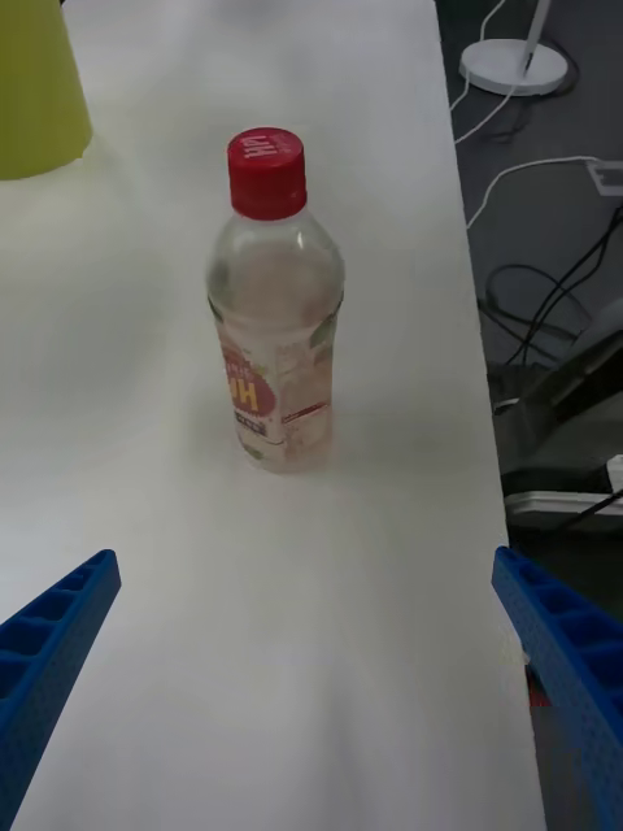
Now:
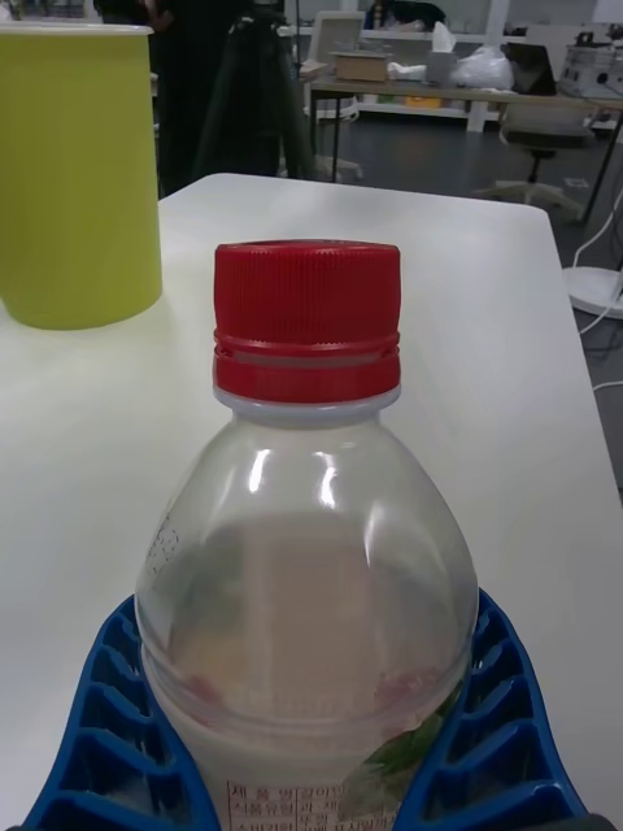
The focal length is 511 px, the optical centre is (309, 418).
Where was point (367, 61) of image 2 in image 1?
out of view
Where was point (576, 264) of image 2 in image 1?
[484, 37]
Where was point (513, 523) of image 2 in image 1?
[397, 269]
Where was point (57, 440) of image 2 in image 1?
[63, 266]
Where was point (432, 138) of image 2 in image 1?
out of view
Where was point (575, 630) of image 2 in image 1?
[433, 321]
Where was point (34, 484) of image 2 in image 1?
[61, 298]
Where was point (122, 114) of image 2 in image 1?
out of view
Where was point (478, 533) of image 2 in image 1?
[375, 278]
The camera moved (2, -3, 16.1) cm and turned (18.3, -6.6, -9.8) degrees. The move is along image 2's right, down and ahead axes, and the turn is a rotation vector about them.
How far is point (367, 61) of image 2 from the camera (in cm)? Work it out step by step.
Same point in image 1: out of view, so can't triangulate
Depth by eye: about 239.1 cm
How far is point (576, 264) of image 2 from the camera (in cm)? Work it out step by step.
Same point in image 1: (484, 37)
Lens distortion: small
Corrected for the turn = (484, 37) rotated by (-18.3, 6.6, 9.8) degrees = (564, 270)
Parallax in x = 564 - 576 = -12 px
Pixels from centre = 564 - 309 = 255 px
Depth = (focal length * move right - pixels from centre * move ahead) / parallax = (511 * 2 - 255 * 16.1) / (-12) = (1022 - 4105.5) / (-12) = -3083.5 / (-12) = 257.0 cm
